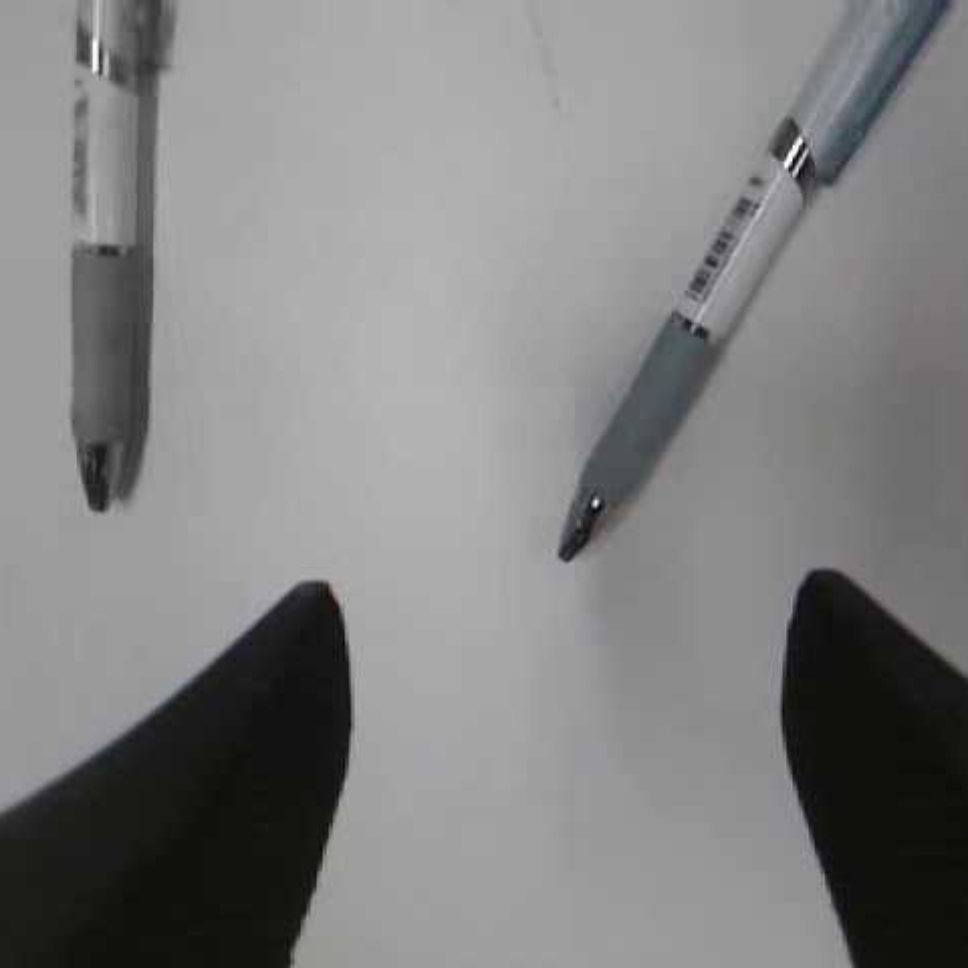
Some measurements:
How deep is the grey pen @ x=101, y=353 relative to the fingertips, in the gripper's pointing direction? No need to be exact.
9 cm

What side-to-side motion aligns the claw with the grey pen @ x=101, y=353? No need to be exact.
left: 9 cm

